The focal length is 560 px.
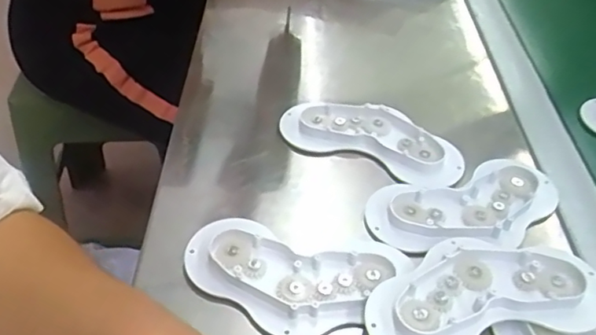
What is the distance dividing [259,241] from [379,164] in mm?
122

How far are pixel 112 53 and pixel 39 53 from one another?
4.98 inches

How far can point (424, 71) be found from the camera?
76.0 cm

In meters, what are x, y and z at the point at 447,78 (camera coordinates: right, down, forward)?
(0.201, -0.120, 0.756)

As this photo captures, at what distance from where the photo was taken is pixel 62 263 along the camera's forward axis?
25.2 centimetres

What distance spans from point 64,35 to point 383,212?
23.56 inches

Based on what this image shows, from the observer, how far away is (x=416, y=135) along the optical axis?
453 mm

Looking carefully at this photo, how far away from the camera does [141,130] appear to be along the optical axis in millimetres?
827

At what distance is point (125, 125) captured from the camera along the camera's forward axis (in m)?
0.839

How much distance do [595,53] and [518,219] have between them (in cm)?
103.4

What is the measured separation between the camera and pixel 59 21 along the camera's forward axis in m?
0.788

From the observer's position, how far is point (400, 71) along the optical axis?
783mm

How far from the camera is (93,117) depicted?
861 mm

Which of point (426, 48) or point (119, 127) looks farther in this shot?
point (119, 127)

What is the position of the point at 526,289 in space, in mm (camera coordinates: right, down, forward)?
(141, 76, 347)

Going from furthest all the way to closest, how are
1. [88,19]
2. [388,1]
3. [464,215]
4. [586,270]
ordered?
[88,19] > [388,1] > [464,215] > [586,270]

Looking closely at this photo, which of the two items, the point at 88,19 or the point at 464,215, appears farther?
the point at 88,19

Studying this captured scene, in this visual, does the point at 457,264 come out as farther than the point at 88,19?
No

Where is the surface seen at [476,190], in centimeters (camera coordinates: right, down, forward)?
(13.2, 1.7, 41.4)

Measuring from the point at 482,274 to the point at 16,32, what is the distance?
0.752 m

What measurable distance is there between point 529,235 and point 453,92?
403 mm

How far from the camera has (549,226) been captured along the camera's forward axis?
41.2 cm

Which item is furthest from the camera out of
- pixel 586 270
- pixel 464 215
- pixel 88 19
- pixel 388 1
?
pixel 88 19
